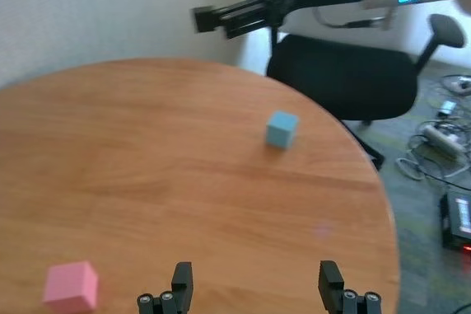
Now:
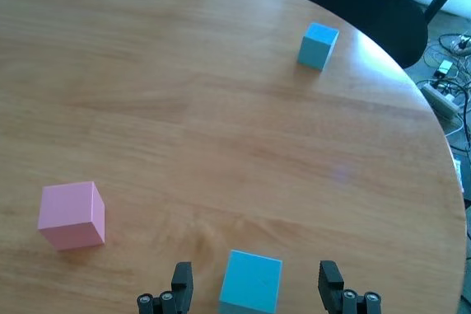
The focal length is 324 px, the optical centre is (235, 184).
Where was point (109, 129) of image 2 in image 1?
[105, 211]
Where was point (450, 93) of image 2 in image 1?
[453, 133]
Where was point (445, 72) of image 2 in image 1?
[448, 112]
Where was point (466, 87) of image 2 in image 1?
[469, 127]
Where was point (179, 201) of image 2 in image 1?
[156, 272]
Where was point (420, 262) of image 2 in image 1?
out of view
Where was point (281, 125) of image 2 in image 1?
[246, 202]
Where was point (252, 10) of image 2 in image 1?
[232, 96]
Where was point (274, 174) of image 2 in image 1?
[236, 246]
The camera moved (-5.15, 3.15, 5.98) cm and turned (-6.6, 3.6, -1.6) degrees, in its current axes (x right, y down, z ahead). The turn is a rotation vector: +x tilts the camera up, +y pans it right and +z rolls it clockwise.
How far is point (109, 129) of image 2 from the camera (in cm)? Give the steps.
Match in image 1: (105, 211)
Lens distortion: small
Without the rotation = (105, 211) rotated by (6.6, -3.6, 1.6) degrees = (81, 170)
Disparity in y = 170 - 129 = 41 px
Pixels from centre = 170 - 184 = -14 px
Depth = (focal length * move down - pixels from centre * move ahead) / disparity = (324 * 3.15 - (-14) * 5.98) / 41 = (1020.6 - (-83.72)) / 41 = 1104.32 / 41 = 26.9 cm
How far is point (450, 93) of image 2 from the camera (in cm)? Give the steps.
Match in image 1: (453, 133)
Lens distortion: small
Without the rotation = (453, 133) rotated by (6.6, -3.6, 1.6) degrees = (431, 103)
Disparity in x = 431 - 450 = -19 px
Pixels from centre = 431 - 235 = 196 px
Depth = (focal length * move right - pixels from centre * move ahead) / disparity = (324 * (-5.15) - 196 * 5.98) / (-19) = (-1668.6 - 1172.08) / (-19) = -2840.68 / (-19) = 149.5 cm
